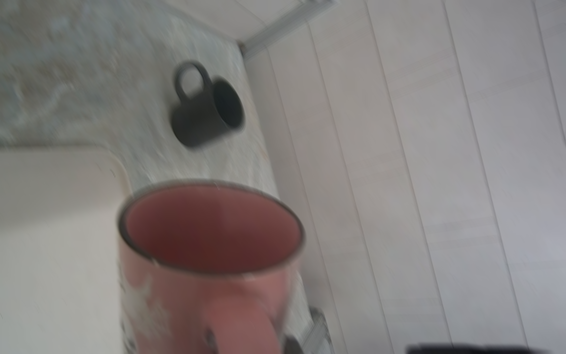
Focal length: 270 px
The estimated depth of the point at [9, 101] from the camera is 10.1 inches.
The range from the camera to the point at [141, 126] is 15.4 inches.
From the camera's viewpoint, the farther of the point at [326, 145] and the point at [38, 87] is the point at [326, 145].
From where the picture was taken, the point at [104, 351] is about 10.6 inches away.
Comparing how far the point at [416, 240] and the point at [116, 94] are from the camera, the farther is the point at [416, 240].
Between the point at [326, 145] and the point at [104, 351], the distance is 24.1 inches.
